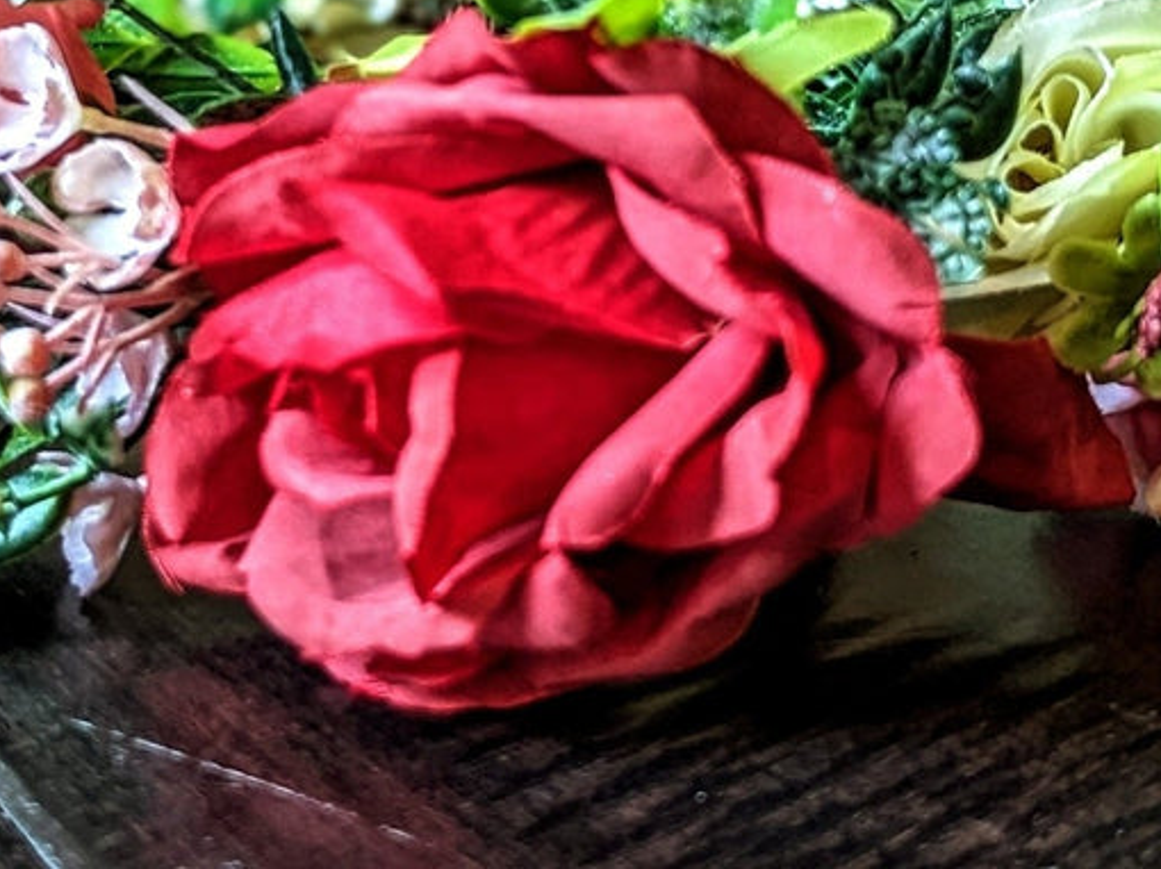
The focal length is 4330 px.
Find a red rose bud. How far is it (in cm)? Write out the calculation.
Pixel: (538, 369)
Edges: (153, 419), (934, 324)
Apparent size = sqrt((934 - 153)**2 + (419 - 324)**2) = 787 px
Actual size ~ 6.7 cm
Depth = focal length * actual size / apparent size = 4330 * 6.7 / 787 = 36.9 cm
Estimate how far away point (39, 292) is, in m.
0.401
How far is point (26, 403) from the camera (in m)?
0.391
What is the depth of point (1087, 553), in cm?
42.3
